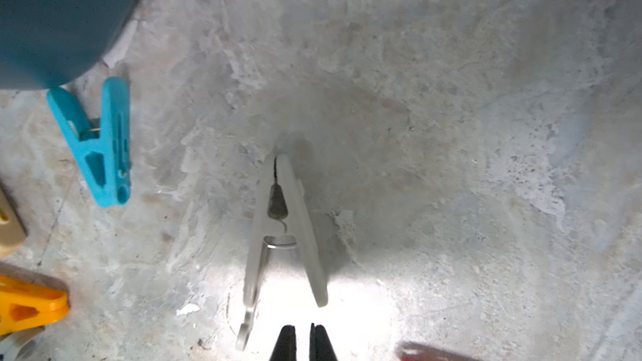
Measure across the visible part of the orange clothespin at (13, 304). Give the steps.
Actual size ≈ 2.4 cm
Edge pixels: (8, 277), (19, 330)
Apparent size = √((19 − 8)² + (330 − 277)²) = 54 px
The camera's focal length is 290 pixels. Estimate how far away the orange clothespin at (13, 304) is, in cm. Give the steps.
Depth = focal length × actual size ÷ apparent size = 290 × 2.4 ÷ 54 = 12.9 cm
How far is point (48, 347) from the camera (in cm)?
14.1
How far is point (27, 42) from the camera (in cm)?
8.3
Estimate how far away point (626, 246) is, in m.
0.112
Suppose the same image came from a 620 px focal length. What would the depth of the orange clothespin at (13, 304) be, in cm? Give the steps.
Depth = focal length × actual size ÷ apparent size = 620 × 2.4 ÷ 54 = 27.6 cm
